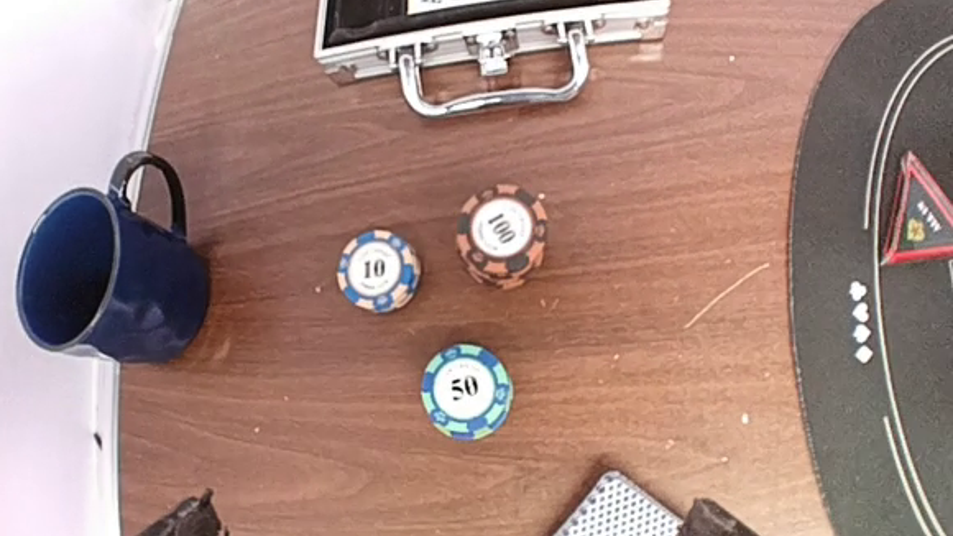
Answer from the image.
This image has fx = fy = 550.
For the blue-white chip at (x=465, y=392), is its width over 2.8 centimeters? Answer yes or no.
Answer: yes
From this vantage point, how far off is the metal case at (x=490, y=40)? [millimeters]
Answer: 286 millimeters or so.
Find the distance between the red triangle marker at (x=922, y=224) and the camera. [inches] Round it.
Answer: Depth: 9 inches.
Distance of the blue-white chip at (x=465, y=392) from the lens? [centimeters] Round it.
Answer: Looks like 24 centimeters.
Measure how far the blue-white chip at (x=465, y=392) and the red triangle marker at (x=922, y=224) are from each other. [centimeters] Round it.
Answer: Looks like 26 centimeters.
